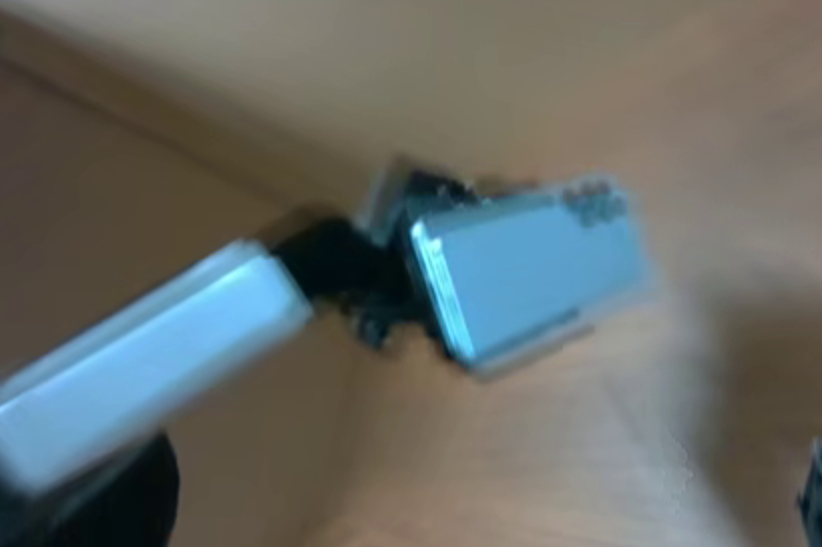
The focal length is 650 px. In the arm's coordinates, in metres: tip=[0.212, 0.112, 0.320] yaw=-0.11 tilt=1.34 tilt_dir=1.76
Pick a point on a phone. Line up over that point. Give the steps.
Phone: at (529, 276)
Spot straight below the gripper: below the picture
Gap right in the picture ≈ -0.121 m
Gap up in the picture ≈ 0.181 m
Picture right, in the arm's axes = (cos(yaw), sin(yaw)) = (cos(-0.11), sin(-0.11)) = (0.994, -0.110)
Picture up, in the arm's axes = (-sin(yaw), cos(yaw)) = (0.110, 0.994)
Move = gap right · picture right + gap up · picture up = -0.121 · (0.994, -0.110) + 0.181 · (0.110, 0.994) = (-0.100, 0.193) m
Goal = tip + move = (0.212, 0.112) + (-0.100, 0.193) = (0.112, 0.305) m
Distance to move = √((-0.100)² + 0.193²) = 0.217 m
Already lined up (within 0.02 m)? 0.217 ≥ 0.02, so no
